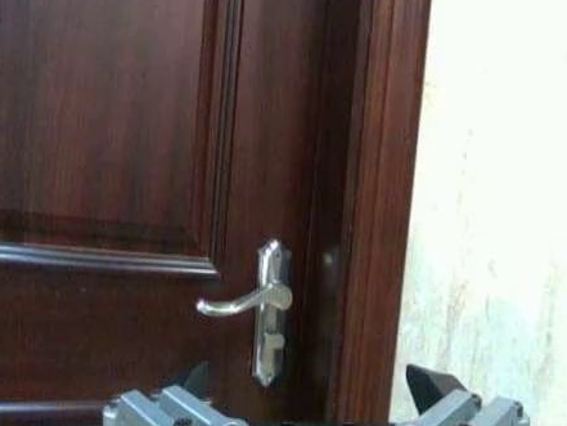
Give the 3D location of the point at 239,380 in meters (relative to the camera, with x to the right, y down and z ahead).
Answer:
(-0.057, 0.166, 0.550)

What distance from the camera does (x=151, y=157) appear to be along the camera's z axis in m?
0.50

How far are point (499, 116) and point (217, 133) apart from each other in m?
0.36

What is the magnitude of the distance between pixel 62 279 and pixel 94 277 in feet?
0.11

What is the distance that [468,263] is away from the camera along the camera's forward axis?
20.78 inches

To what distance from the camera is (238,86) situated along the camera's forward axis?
20.88 inches

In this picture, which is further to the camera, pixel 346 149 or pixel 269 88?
pixel 269 88

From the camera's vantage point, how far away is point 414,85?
0.47m

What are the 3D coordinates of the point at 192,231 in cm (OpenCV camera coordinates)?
(-11.3, 1.7, 52.4)

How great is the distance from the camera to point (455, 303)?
52.4 cm

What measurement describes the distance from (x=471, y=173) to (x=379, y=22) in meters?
0.18

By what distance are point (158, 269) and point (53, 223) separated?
0.399ft

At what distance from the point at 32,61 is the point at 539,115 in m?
0.62

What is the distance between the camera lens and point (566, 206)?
574mm

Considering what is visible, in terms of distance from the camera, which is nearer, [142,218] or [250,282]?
[142,218]

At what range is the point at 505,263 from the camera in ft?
1.79

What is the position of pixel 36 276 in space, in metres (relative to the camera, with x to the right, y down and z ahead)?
(-0.276, 0.053, 0.468)

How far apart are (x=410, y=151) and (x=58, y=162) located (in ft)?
1.30

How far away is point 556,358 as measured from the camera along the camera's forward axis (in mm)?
584

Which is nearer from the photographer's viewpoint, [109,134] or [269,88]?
[109,134]

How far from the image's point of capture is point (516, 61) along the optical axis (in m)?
0.54
